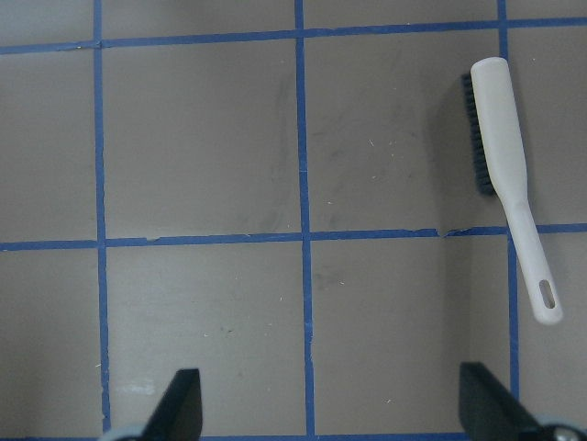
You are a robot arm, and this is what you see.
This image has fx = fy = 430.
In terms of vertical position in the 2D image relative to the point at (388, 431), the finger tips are further up.
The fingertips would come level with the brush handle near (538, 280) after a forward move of 249 mm.
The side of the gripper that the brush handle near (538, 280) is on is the right.
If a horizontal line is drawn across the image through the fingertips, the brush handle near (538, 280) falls above it.
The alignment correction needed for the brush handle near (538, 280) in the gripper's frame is 220 mm to the right and 24 mm down.
